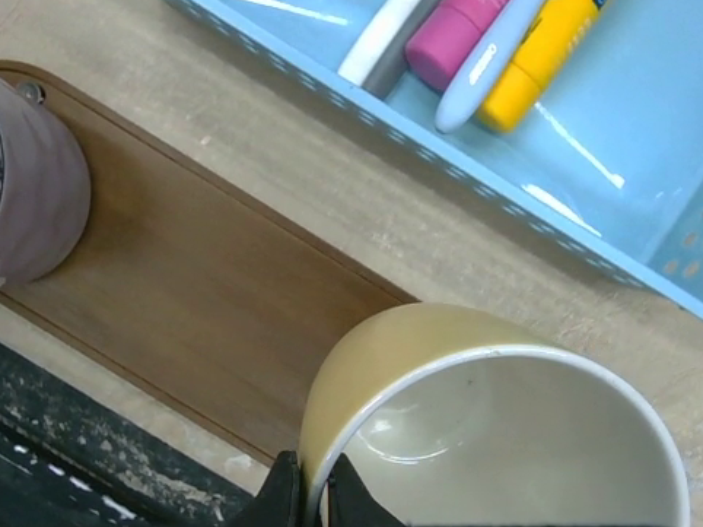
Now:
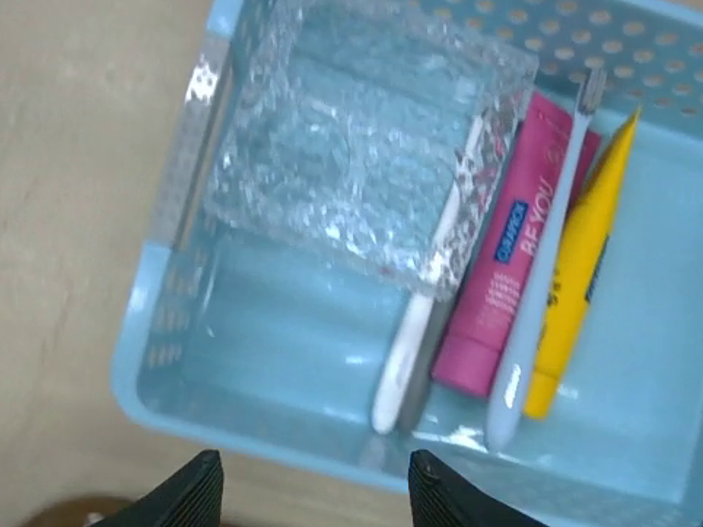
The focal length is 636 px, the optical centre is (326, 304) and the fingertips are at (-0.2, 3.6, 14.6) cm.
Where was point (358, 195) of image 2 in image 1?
out of view
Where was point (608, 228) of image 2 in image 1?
out of view
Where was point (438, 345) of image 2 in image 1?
[423, 19]
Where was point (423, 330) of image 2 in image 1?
[414, 6]
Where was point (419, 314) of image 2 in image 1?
out of view
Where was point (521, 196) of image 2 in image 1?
out of view
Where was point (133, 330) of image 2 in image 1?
out of view
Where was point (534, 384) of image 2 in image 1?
[508, 78]
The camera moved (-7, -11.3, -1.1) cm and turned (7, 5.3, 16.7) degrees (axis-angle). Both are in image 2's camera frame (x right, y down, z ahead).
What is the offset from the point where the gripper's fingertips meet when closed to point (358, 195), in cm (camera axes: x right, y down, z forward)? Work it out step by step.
Match in image 1: out of view, so can't triangulate
Estimated depth ≈ 23.9 cm
Right of the camera = (x − centre x) × depth / focal length = (358 − 326) × 23.9 / 636 = 1.2 cm
Down from the camera = (y − centre y) × depth / focal length = (195 − 304) × 23.9 / 636 = -4.1 cm
From the fingertips = (right, down, depth) − fingertips = (1.2, -4.1, 23.9) − (-0.2, 3.6, 14.6) = (1.4, -7.7, 9.3) cm
Would closing now pinch that exact spot? no
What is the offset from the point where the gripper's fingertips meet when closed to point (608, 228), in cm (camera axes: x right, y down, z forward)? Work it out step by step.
Match in image 1: out of view, so can't triangulate
Estimated depth ≈ 29.0 cm
Right of the camera = (x − centre x) × depth / focal length = (608 − 326) × 29.0 / 636 = 12.9 cm
Down from the camera = (y − centre y) × depth / focal length = (228 − 304) × 29.0 / 636 = -3.5 cm
From the fingertips = (right, down, depth) − fingertips = (12.9, -3.5, 29.0) − (-0.2, 3.6, 14.6) = (13.1, -7.1, 14.4) cm
Would closing now pinch that exact spot? no
